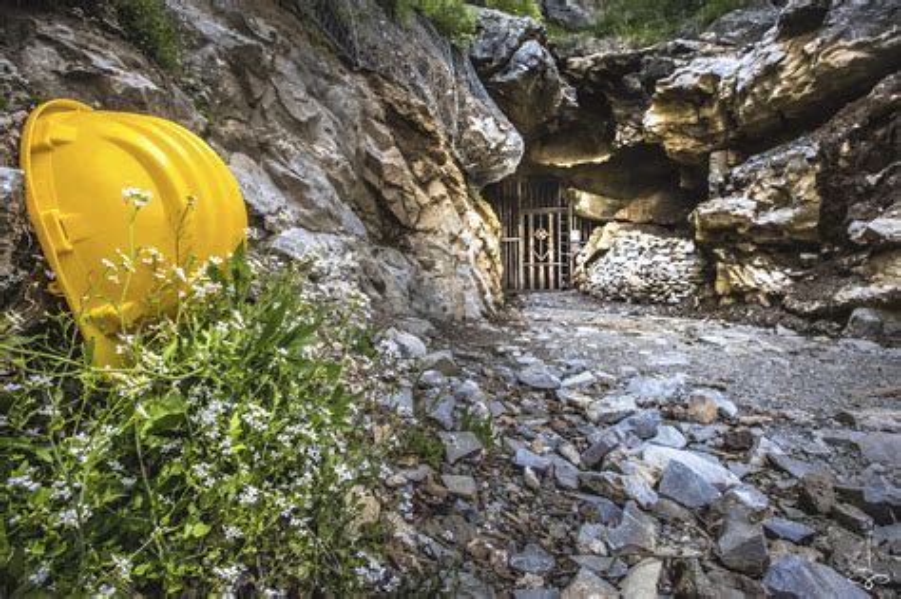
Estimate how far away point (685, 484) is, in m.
1.941
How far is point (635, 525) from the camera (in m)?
1.676
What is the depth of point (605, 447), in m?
2.284
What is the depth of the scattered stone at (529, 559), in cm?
155.5
